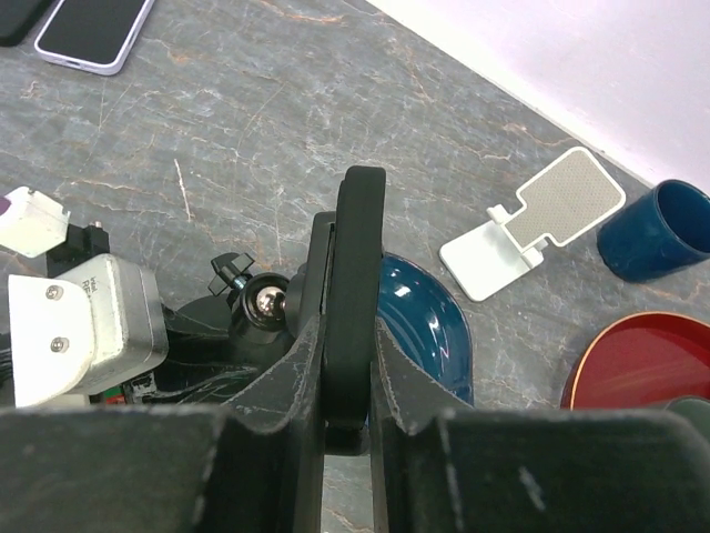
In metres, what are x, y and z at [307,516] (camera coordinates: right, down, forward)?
(-0.007, 0.041, 0.071)

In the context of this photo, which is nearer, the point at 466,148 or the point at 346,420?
the point at 346,420

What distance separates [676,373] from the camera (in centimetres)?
44.5

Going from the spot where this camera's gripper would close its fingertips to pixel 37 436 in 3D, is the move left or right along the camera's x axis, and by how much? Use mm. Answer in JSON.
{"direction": "left", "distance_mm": 22}

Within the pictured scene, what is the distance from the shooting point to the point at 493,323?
1.366 feet

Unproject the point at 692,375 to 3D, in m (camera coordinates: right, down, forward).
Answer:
(0.356, 0.113, 0.450)

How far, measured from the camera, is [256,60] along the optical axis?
1.593ft

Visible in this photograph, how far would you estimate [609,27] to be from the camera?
0.50m

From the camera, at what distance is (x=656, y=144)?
0.56m

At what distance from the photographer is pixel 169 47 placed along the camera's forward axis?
18.18 inches

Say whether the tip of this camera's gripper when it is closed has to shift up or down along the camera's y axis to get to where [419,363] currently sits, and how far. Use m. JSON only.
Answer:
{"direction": "down", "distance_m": 0.060}

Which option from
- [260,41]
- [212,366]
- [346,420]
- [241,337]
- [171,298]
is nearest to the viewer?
[346,420]

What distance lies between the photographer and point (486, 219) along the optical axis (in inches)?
18.54

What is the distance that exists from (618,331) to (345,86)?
399 millimetres

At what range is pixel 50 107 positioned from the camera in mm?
395

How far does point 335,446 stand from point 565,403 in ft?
1.10

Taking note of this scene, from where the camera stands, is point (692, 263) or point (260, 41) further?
point (260, 41)

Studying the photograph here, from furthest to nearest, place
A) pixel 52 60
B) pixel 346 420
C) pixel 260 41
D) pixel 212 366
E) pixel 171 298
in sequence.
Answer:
pixel 260 41, pixel 52 60, pixel 171 298, pixel 212 366, pixel 346 420

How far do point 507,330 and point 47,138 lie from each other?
457 mm

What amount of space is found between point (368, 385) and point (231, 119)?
0.40 m

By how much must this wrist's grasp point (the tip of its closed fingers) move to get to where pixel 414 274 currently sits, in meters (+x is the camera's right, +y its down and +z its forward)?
(0.055, -0.014, 0.231)

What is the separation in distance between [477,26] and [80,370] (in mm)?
608

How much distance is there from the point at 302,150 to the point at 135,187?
16.2cm

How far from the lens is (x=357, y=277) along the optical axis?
114 mm

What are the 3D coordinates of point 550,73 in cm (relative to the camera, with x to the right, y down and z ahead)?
(25.9, -25.4, 56.4)

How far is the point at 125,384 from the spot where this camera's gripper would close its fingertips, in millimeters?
110
